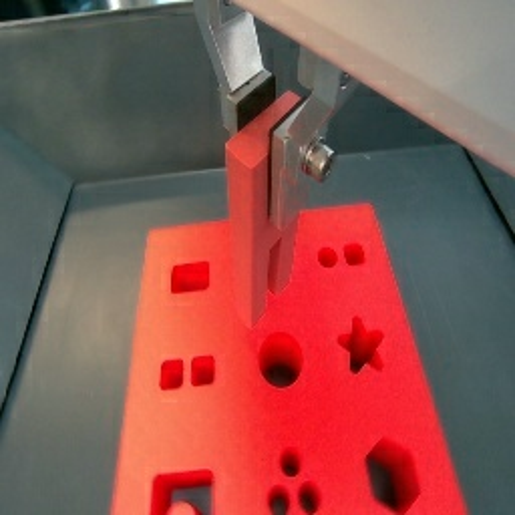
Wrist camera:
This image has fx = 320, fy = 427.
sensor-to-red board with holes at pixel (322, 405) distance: 9.1 inches
